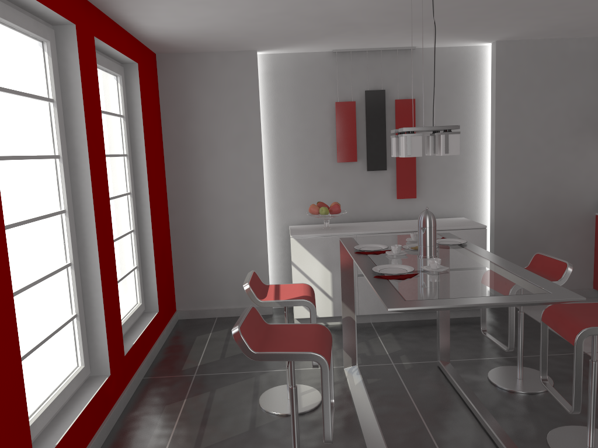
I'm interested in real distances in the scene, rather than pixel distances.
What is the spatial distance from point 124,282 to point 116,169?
87cm

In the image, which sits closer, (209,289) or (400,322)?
(400,322)

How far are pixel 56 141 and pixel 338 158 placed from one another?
292 cm

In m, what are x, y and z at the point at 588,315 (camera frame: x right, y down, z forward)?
(1.47, 0.47, 2.63)

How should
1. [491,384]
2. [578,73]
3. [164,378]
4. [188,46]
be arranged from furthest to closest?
[578,73], [188,46], [164,378], [491,384]

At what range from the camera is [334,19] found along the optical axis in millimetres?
3890

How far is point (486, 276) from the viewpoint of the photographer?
8.13ft

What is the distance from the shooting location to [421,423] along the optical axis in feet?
10.1

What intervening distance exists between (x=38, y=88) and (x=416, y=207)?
3.76 metres

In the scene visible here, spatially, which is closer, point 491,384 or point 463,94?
point 491,384

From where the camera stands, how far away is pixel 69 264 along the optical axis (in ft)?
9.80

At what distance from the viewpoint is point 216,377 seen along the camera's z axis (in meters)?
3.83

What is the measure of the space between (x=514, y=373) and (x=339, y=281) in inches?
66.4

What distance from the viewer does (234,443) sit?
2.95m

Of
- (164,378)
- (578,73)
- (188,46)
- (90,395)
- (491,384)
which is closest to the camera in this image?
(90,395)

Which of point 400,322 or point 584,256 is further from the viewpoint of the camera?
point 584,256

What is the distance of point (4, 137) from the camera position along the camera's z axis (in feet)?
7.76

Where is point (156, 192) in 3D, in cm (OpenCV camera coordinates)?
(-128, -29, 466)

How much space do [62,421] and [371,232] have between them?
2.93 m

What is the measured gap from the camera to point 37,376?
256 cm

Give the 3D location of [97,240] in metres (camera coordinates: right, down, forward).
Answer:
(-1.22, 0.10, 3.12)

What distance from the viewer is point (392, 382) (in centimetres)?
362

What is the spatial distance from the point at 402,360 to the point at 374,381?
422 mm
